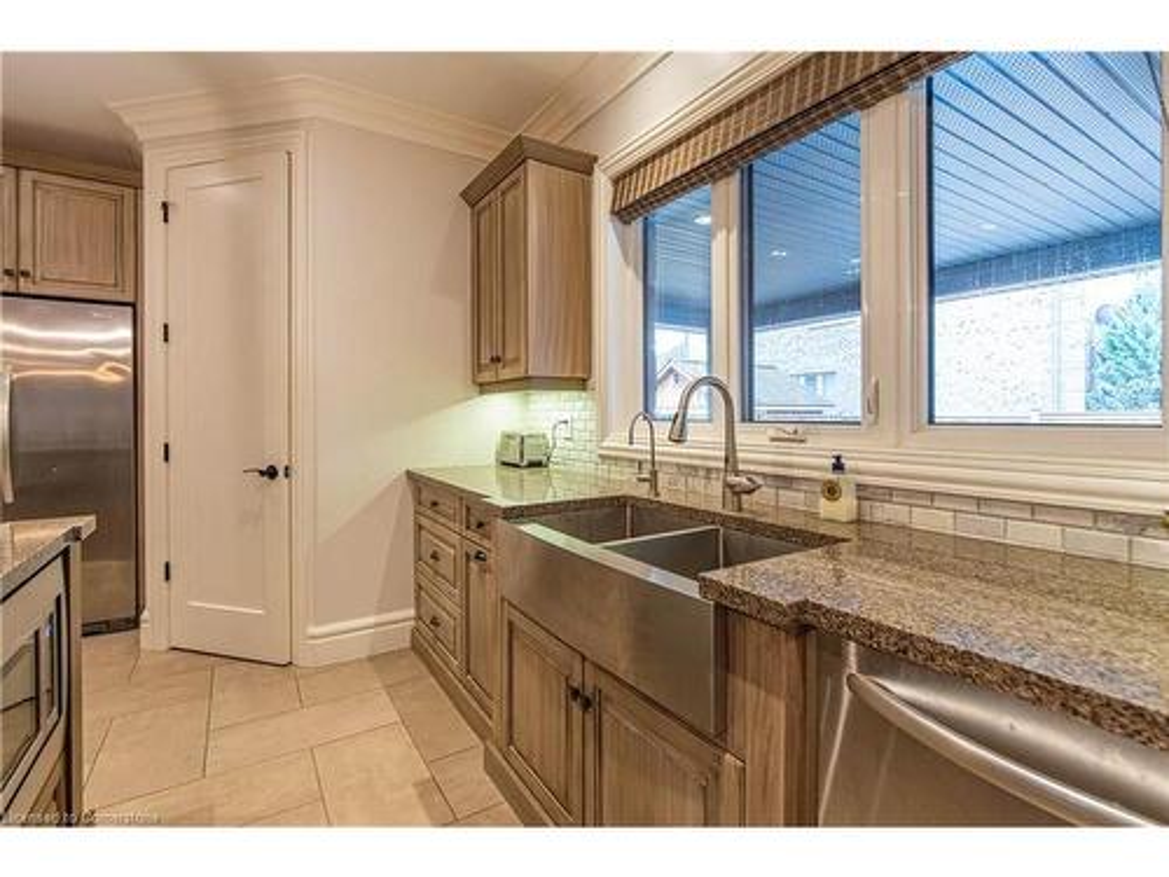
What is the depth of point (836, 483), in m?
1.488
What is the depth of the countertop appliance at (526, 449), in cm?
280.5
